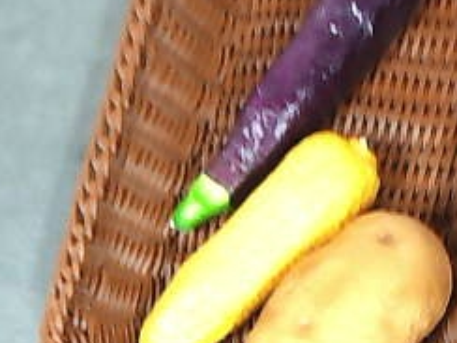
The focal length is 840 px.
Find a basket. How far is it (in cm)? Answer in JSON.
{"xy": [102, 248], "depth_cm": 38.4}
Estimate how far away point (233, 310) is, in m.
0.364
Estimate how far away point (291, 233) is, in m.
0.357
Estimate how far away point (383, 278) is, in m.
0.328
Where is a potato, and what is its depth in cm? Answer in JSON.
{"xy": [349, 310], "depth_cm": 32.8}
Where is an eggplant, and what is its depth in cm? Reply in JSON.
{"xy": [323, 47], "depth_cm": 37.6}
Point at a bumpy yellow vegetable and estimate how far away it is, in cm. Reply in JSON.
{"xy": [261, 244], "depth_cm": 36.1}
